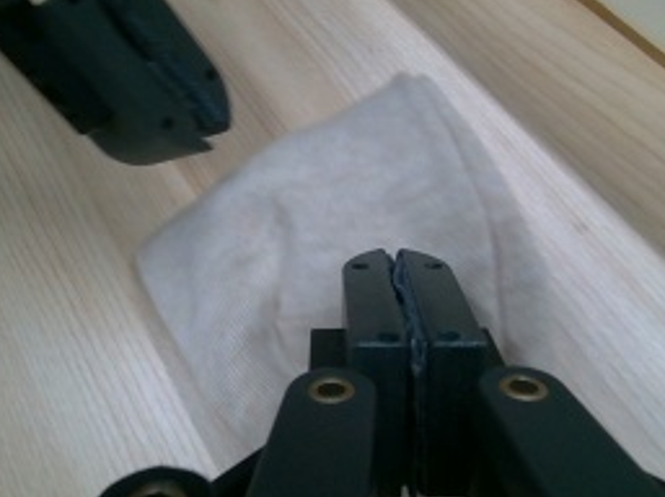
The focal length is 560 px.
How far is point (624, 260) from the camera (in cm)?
14.1
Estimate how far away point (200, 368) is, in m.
0.141
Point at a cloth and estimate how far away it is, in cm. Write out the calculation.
Location: (384, 179)
Endpoints: (172, 332), (510, 195)
Size in pixels = sqrt((510 - 172)^2 + (332 - 195)^2) = 365 px
Real size: about 9.6 cm
Distance = focal length * real size / size in pixels = 560 * 9.6 / 365 = 14.7 cm
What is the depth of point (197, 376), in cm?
14.0
